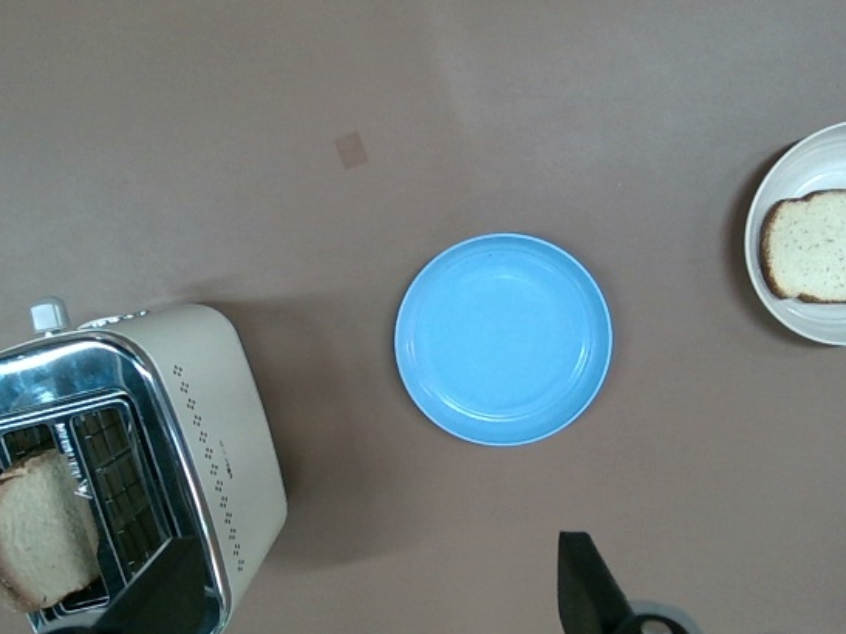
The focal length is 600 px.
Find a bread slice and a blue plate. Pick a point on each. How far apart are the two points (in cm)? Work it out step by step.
Bread slice: at (835, 246), depth ≈ 53.2 cm
Blue plate: at (504, 334), depth ≈ 56.3 cm
Offset across the image ≈ 30.4 cm
Depth offset = 56.3 - 53.2 = 3.1 cm
Distance = √(offset across the image² + depth offset²) = √(30.4² + 3.1²) = 30.6 cm
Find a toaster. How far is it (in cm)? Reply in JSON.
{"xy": [147, 404], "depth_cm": 40.6}
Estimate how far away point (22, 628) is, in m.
0.638
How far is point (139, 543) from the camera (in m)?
0.441
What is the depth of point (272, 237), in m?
0.568
